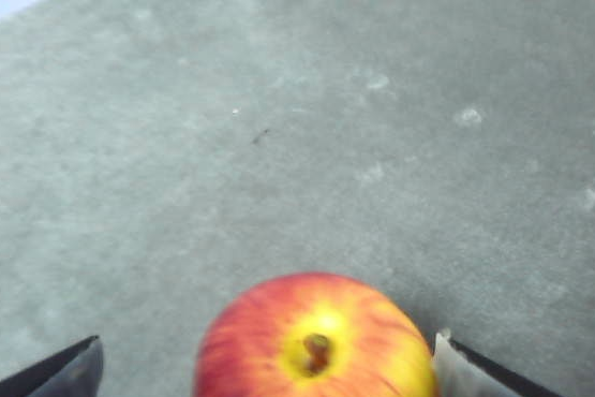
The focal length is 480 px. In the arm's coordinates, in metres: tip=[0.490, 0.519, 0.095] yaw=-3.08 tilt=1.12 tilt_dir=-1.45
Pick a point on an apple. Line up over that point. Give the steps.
Apple: pixel (314, 392)
Where the gripper would land: (275, 349)
Offset right in the picture: about 0.010 m
Offset up in the picture: about -0.016 m
Picture right, in the arm's axes = (cos(yaw), sin(yaw)) = (cos(-3.08), sin(-3.08)) = (-0.998, -0.062)
Picture up, in the arm's axes = (-sin(yaw), cos(yaw)) = (0.062, -0.998)
Move = offset right * picture right + offset up * picture up = 0.010 * (-0.998, -0.062) + (-0.016) * (0.062, -0.998) = (-0.011, 0.015) m
New position = tip + move = (0.490, 0.519) + (-0.011, 0.015) = (0.479, 0.534) m
Length of the move = sqrt((-0.011)^2 + 0.015^2) = 0.019 m
Lined up before moving (within 0.02 m)? 0.019 < 0.02, so yes
